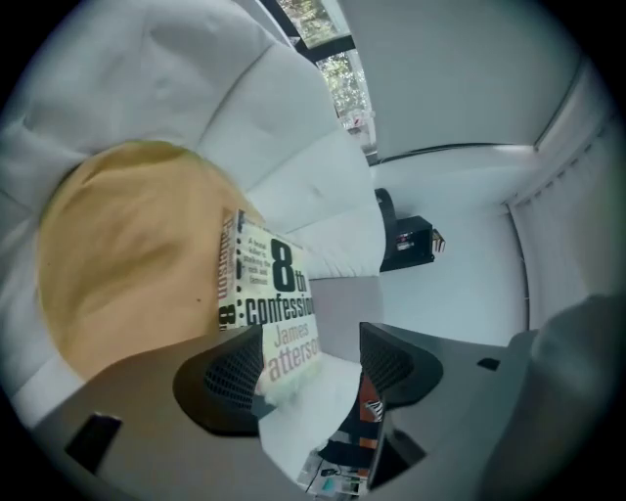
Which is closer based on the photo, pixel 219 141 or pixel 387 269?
pixel 219 141

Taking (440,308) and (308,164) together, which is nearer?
(308,164)

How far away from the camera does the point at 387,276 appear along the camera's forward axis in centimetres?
193.9

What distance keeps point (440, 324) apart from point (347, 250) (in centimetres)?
221.0

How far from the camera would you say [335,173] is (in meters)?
0.351

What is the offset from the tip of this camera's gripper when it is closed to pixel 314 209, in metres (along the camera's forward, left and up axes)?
(0.247, 0.005, 0.156)

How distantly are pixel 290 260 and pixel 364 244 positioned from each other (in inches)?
9.95

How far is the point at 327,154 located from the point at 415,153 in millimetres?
1252

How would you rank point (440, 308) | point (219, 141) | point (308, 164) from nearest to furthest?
point (219, 141) → point (308, 164) → point (440, 308)

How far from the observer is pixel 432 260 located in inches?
53.90

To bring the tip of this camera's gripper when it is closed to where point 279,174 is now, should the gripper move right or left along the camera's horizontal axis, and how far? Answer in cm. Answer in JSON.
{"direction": "left", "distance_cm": 8.1}

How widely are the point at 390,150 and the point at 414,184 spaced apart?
35.5 cm

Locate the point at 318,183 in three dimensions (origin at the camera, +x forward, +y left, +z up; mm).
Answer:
(338, -13, 164)

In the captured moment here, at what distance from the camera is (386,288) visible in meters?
1.917

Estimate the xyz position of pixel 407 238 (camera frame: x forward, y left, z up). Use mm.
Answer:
(1469, -1042, 146)

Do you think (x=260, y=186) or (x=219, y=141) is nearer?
(x=219, y=141)

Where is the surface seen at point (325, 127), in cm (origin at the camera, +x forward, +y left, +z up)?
(30.1, -3.0, 30.5)

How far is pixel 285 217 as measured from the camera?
0.337 metres

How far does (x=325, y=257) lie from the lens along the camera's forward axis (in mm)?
378

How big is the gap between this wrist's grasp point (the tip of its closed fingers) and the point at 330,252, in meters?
0.279

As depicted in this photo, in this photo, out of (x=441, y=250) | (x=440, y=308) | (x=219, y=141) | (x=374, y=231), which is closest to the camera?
(x=219, y=141)

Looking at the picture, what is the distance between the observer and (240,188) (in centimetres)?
26.4

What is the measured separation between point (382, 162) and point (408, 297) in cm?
170.9

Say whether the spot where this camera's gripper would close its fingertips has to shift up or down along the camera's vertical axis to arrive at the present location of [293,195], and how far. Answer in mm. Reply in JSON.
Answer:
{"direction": "up", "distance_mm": 182}

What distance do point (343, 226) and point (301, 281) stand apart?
203mm

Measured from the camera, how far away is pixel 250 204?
0.284 meters

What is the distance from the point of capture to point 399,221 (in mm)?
1572
